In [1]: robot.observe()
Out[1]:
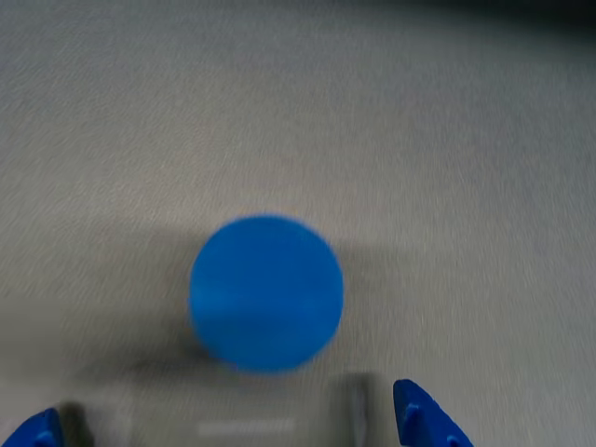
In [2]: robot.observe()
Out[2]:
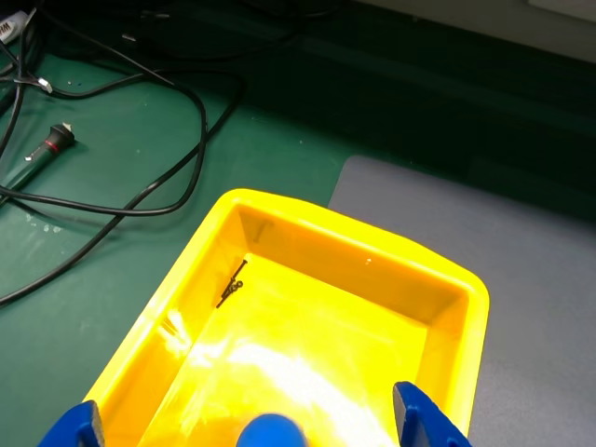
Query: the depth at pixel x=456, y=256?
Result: 8.1 in
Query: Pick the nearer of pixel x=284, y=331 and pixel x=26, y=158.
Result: pixel x=284, y=331
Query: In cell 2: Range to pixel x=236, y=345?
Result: 7.0 in
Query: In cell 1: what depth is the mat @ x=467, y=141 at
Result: 5.3 in
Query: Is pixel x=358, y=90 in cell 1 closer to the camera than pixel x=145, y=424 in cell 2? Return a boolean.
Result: true
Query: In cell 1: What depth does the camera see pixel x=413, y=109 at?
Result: 5.3 in
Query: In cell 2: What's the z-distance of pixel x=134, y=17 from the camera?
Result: 13.1 in
